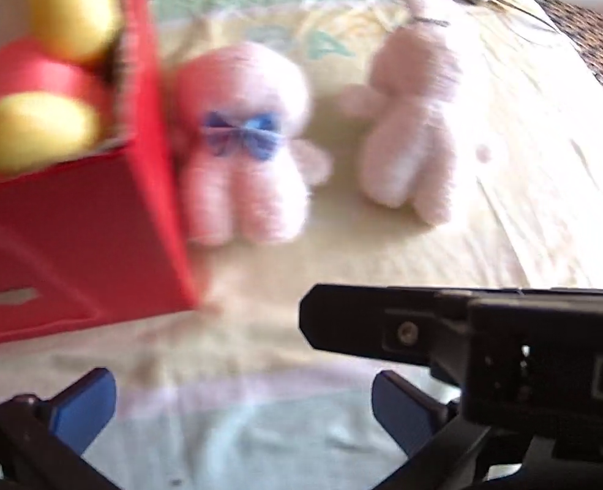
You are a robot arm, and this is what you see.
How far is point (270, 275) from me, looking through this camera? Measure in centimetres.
24.9
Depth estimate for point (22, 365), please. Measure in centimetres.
21.1
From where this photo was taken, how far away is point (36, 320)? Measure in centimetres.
20.0
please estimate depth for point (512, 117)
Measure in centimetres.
32.4
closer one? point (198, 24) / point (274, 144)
point (274, 144)
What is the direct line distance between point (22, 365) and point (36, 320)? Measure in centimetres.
3.7
